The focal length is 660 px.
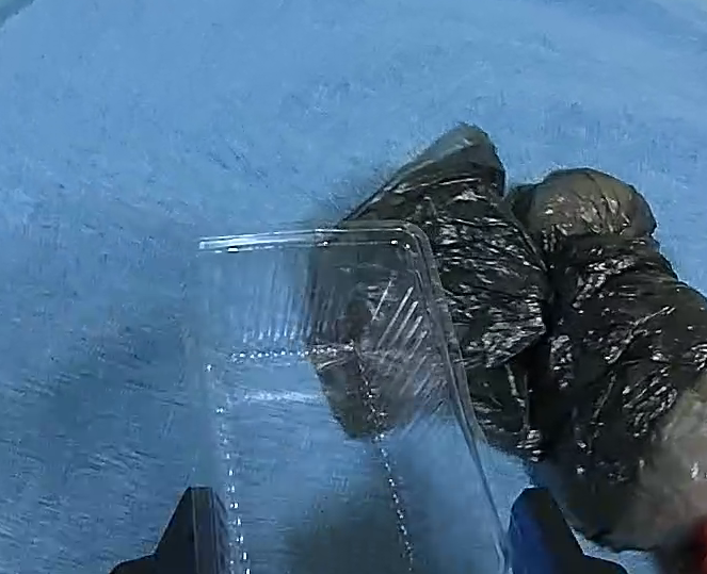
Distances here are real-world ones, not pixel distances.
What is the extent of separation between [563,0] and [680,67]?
3.20 inches

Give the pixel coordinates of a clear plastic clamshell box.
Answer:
(353, 415)

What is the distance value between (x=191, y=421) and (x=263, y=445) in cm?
1.9

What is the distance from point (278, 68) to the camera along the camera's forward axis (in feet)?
0.85

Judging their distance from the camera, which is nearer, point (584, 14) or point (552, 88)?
point (552, 88)

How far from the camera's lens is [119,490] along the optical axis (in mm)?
143

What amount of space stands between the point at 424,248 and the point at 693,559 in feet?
0.38

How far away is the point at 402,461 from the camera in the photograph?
0.523 feet

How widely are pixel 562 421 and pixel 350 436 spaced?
53 millimetres

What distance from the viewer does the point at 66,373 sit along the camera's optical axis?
0.16 meters

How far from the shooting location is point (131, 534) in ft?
0.45

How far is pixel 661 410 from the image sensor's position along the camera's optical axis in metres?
0.14

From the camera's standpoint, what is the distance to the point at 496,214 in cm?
15.1

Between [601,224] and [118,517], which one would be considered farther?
[601,224]

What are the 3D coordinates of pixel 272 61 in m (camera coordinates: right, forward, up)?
(-0.034, 0.261, 0.095)

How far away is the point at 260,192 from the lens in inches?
8.29

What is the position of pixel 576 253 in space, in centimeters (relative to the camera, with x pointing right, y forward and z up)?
(5.8, 16.2, 0.9)

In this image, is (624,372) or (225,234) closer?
(624,372)
